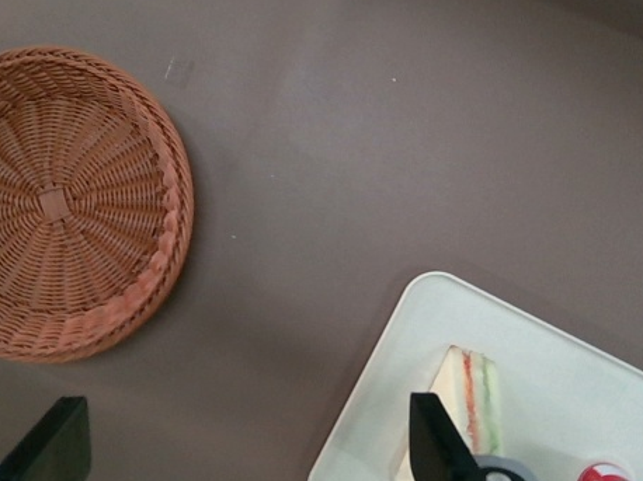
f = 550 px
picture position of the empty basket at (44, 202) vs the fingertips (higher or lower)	higher
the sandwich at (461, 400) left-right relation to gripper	right
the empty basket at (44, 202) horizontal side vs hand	left
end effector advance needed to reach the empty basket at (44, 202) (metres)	0.386
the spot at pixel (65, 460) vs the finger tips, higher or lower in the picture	lower
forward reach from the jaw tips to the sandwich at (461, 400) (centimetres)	29.8
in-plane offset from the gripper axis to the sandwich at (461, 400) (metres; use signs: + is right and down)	(0.171, 0.177)
